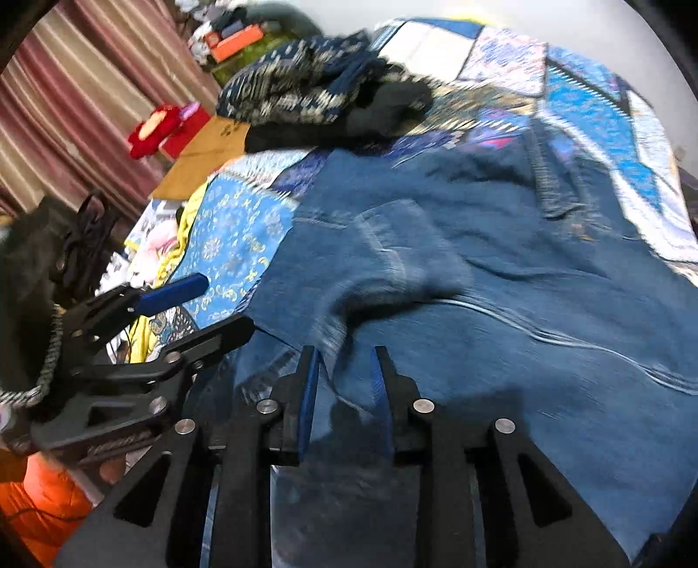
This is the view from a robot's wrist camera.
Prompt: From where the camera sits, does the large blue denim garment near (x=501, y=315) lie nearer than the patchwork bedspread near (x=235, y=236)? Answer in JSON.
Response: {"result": true}

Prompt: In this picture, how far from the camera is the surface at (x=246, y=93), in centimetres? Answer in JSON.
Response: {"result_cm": 28.1}

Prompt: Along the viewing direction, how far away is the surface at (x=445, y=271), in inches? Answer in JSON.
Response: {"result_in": 6.5}

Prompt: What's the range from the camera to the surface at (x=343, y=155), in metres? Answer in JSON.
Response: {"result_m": 0.254}

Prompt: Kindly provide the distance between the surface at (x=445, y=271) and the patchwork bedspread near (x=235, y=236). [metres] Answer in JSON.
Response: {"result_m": 0.254}

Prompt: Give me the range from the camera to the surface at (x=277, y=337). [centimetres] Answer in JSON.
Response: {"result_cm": 18.7}

